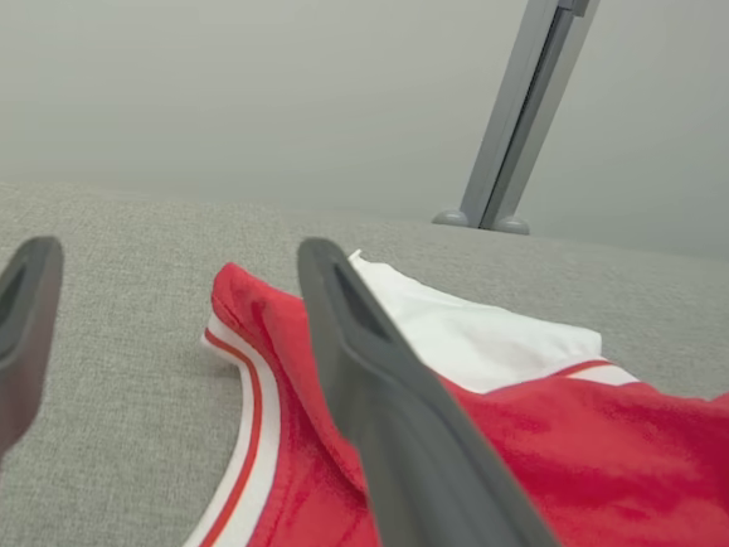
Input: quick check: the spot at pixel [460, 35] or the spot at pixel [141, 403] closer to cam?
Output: the spot at pixel [141, 403]
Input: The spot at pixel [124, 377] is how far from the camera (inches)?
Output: 9.7 in
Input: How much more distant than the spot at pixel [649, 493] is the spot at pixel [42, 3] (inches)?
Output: 13.2 in
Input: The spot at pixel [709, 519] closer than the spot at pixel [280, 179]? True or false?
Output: true
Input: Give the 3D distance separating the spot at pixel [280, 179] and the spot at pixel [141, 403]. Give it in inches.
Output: 20.3 in
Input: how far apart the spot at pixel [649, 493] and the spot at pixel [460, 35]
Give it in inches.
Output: 20.6 in
